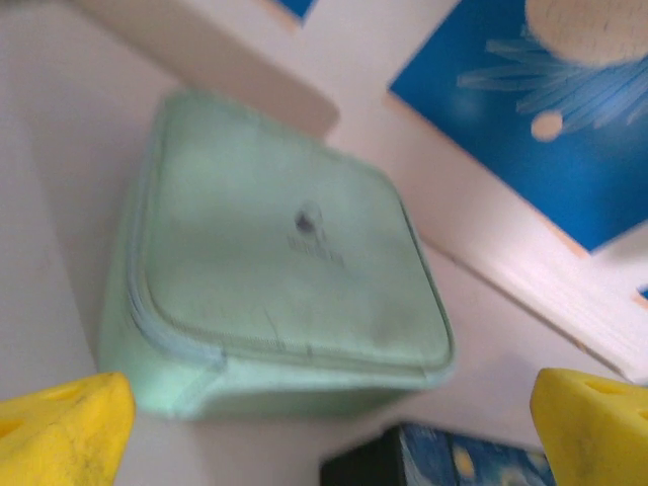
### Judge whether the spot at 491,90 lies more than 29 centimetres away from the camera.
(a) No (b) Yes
b

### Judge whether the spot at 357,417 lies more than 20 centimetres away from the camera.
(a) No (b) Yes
b

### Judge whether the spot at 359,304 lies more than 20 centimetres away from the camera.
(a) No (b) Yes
b

